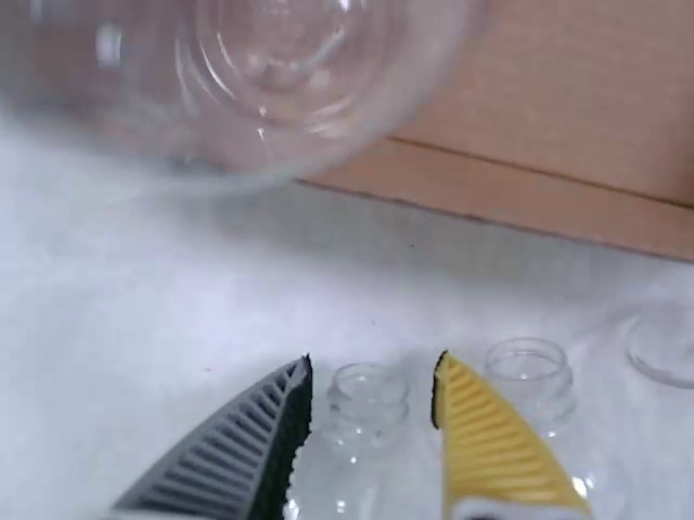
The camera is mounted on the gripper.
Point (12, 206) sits 0.12 m from the camera.
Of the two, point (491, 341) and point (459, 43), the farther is point (491, 341).
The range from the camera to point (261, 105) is 0.11 m.
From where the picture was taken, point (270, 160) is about 0.12 m away.
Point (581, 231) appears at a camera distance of 0.12 m.
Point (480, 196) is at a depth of 0.12 m.
